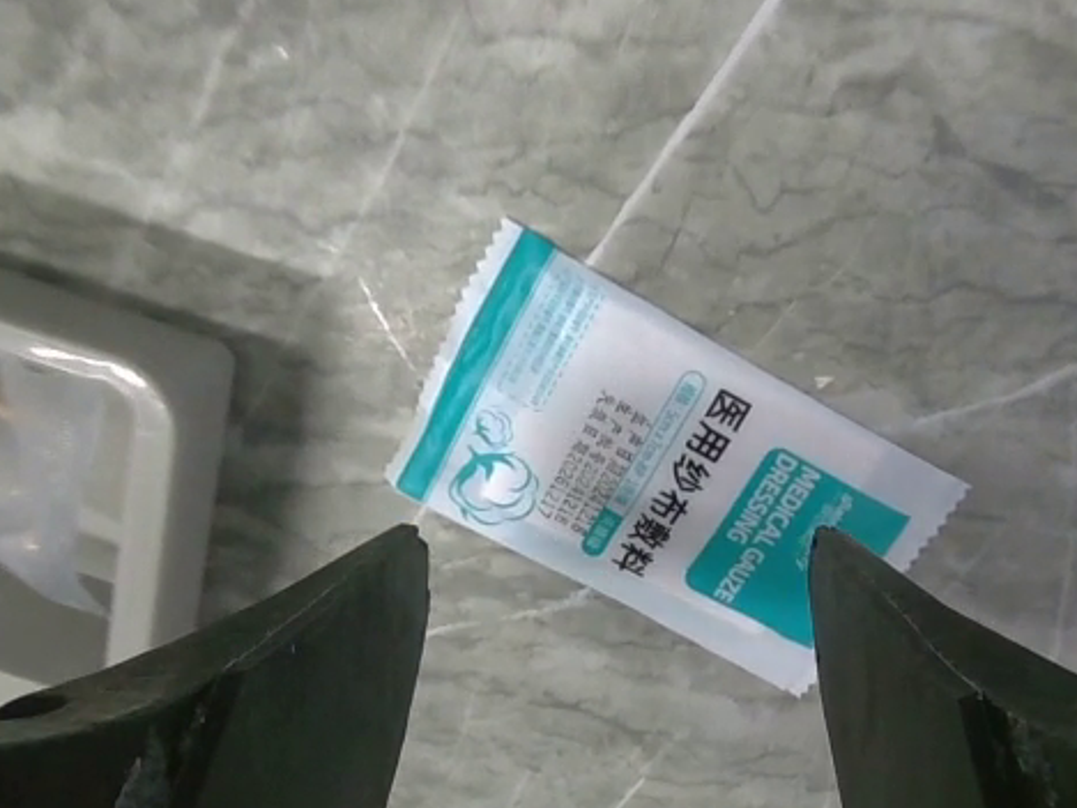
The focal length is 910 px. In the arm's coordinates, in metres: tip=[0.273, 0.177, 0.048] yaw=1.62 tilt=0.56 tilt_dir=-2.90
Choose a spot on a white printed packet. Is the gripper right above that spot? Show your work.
White printed packet: pixel (587, 431)
Going straight down, the gripper lands at: (643, 474)
Error right in the image: about -0.012 m
Error up in the image: about 0.009 m
Image right, in the arm's axes = (cos(yaw), sin(yaw)) = (cos(1.62), sin(1.62)) = (-0.049, 0.999)
Image up, in the arm's axes = (-sin(yaw), cos(yaw)) = (-0.999, -0.049)
Move = error right * image right + error up * image up = -0.012 * (-0.049, 0.999) + 0.009 * (-0.999, -0.049) = (-0.008, -0.012) m
Target = tip + move = (0.273, 0.177) + (-0.008, -0.012) = (0.265, 0.165) m
Distance to move = sqrt((-0.008)^2 + (-0.012)^2) = 0.014 m
Lined up (within 0.02 m)? 0.014 < 0.02, so yes
